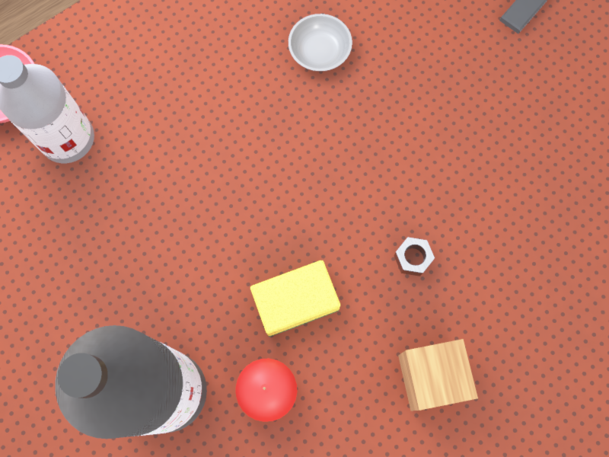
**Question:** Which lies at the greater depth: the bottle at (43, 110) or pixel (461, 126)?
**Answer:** pixel (461, 126)

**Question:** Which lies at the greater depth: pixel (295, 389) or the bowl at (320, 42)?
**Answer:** bowl at (320, 42)

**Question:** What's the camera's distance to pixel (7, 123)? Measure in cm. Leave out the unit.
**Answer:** 86.4

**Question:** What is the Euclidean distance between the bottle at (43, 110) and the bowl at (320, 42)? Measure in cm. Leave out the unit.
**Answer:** 35.0

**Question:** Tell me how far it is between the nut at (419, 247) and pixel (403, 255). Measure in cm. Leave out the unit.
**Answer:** 2.4

